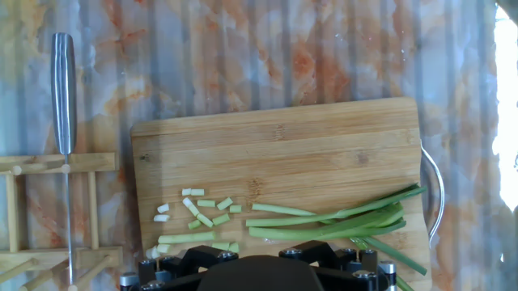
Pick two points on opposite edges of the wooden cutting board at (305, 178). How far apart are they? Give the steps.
True size ≈ 33.5 cm
Edges: (137, 194), (419, 168)
Size in the image = √((419 − 137)² + (194 − 168)²) = 283 px
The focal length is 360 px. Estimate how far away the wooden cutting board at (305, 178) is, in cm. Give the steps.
Distance = focal length × true size ÷ size in the image = 360 × 33.5 ÷ 283 = 42.6 cm
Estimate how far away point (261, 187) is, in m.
0.432
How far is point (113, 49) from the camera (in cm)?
44.4
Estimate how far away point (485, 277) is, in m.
0.458
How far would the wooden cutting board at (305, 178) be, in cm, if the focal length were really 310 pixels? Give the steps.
Distance = focal length × true size ÷ size in the image = 310 × 33.5 ÷ 283 = 36.7 cm
